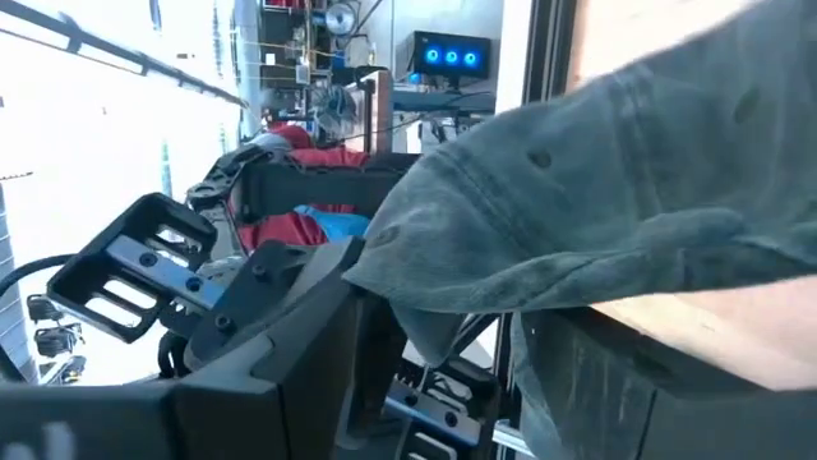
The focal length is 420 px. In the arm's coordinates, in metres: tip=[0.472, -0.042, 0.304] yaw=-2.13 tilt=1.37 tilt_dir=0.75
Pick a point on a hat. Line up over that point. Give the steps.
Hat: pixel (600, 192)
Going straight down, the gripper lands: right of the image
Error right in the image ≈ 0.014 m (as if seen from straight overhead; perspective puts the point's pixel left of the landing spot)
Error up in the image ≈ 0.029 m
Image right, in the arm's axes = (cos(yaw), sin(yaw)) = (cos(-2.13), sin(-2.13)) = (-0.531, -0.848)
Image up, in the arm's axes = (-sin(yaw), cos(yaw)) = (0.848, -0.531)
Move = error right × image right + error up × image up = 0.014 × (-0.531, -0.848) + 0.029 × (0.848, -0.531) = (0.017, -0.027) m
Target = tip + move = (0.472, -0.042) + (0.017, -0.027) = (0.489, -0.069) m
Distance to move = √(0.017² + (-0.027)²) = 0.032 m
Lined up to begin with (within 0.02 m)? 0.032 ≥ 0.02, so no
